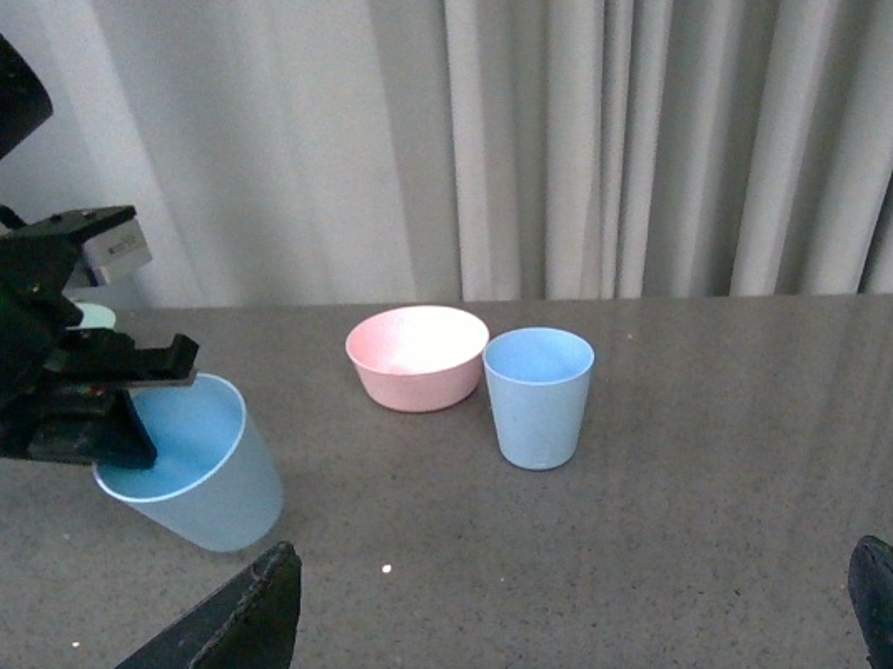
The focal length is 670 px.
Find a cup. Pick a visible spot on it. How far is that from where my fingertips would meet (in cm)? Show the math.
Where the fingertips would meet: pixel (569, 557), depth ≈ 10.0 cm
Cup: pixel (538, 367), depth ≈ 50.1 cm
Ahead = object depth - fingertip depth = 50.1 - 10.0 = 40.1 cm
Right of the fingertips ≈ 0.8 cm
Down from the fingertips ≈ -5.3 cm
Total distance = √(ahead² + right² + down²) = √(40.1² + 0.8² + (-5.3)²) = 40.5 cm
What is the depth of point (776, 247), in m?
0.709
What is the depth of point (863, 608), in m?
0.096
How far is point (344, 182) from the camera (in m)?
0.654
